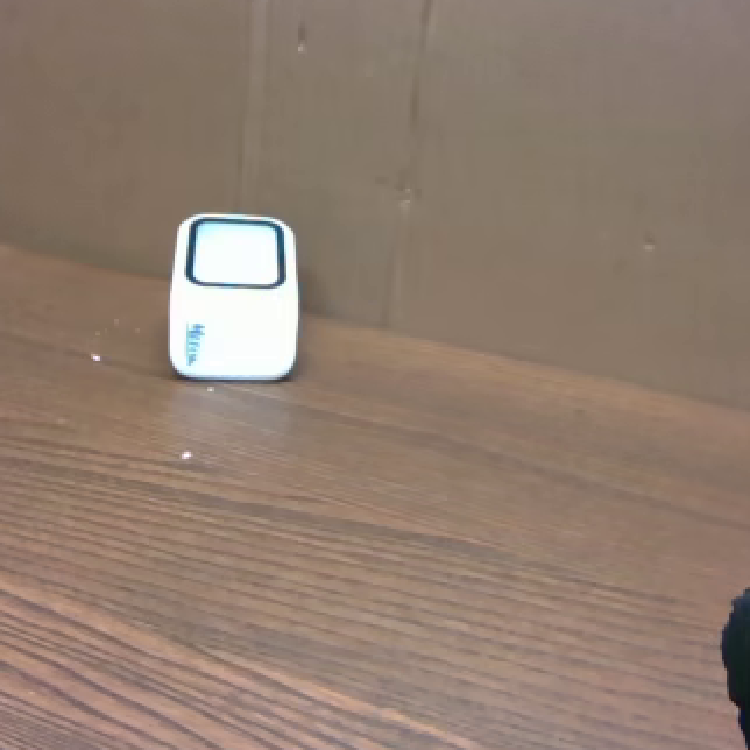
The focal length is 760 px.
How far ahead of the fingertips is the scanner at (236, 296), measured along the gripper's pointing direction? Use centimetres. Something like 42.2 cm.
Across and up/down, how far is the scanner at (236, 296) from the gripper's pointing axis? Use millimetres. You'd move 93 mm left and 118 mm down.
